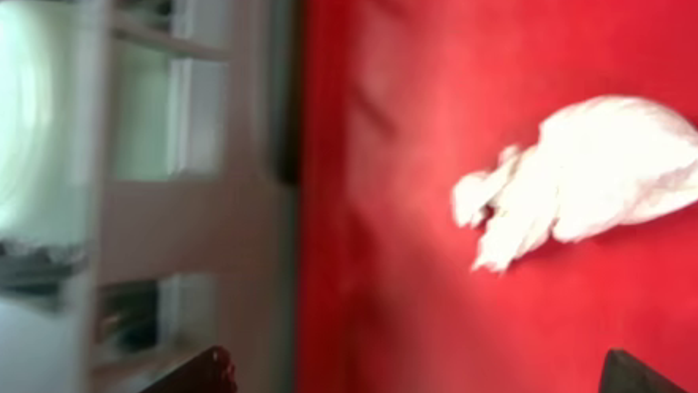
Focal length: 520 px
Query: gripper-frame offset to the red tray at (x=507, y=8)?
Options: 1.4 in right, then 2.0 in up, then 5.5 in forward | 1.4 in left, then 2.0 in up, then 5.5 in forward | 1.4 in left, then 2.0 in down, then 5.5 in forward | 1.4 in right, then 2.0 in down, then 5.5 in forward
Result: 1.4 in right, then 2.0 in up, then 5.5 in forward
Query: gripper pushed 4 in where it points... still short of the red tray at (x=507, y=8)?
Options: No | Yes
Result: Yes
